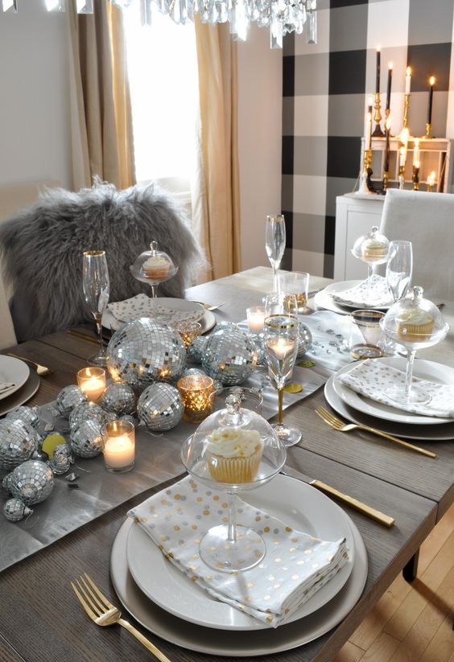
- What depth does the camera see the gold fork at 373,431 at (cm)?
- 151.1 centimeters
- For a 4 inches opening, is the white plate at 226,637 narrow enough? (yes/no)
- No
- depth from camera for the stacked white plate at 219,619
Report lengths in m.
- 1.105 meters
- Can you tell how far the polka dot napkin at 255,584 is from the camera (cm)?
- 115.1 centimeters
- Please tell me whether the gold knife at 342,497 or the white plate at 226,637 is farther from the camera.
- The gold knife
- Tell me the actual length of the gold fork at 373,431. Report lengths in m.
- 0.203 meters
